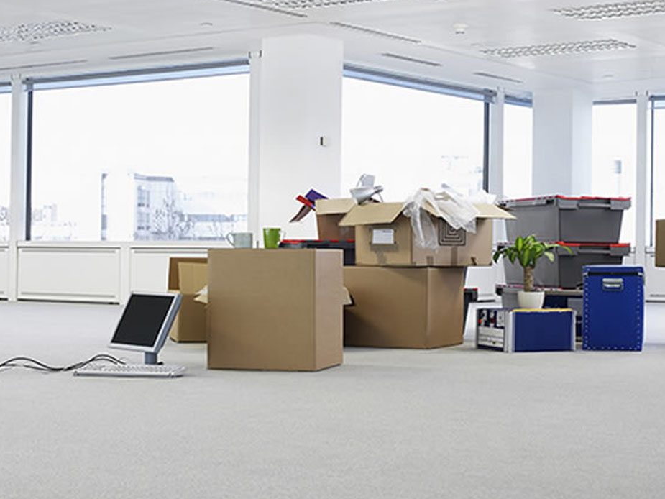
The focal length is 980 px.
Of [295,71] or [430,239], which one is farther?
[295,71]

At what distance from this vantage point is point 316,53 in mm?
8187

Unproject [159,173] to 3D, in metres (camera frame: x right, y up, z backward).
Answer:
(-1.70, 0.74, -9.62)

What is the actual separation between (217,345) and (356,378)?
0.66m

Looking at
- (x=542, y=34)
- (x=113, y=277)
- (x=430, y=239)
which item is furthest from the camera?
(x=113, y=277)

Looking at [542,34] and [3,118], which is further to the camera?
[3,118]

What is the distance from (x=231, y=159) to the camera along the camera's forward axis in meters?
9.22

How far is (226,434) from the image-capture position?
2.84m

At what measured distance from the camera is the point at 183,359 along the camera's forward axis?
475 cm

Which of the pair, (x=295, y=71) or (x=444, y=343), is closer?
(x=444, y=343)

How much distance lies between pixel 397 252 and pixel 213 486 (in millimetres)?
3210

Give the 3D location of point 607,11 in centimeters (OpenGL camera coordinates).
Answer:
(202, 175, -724)

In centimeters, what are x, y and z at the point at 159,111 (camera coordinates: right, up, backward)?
(-170, 135, -962)

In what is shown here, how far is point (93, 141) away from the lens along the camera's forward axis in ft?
32.7

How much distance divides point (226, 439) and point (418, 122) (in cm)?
761

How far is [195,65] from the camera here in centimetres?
931

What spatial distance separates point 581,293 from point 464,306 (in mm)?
713

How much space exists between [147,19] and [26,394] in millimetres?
4701

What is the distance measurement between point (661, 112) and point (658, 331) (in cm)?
485

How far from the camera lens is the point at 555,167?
10380 millimetres

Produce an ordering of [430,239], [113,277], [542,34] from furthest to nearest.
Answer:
[113,277], [542,34], [430,239]

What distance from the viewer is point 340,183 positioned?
840cm

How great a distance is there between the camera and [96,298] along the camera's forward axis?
9.66m
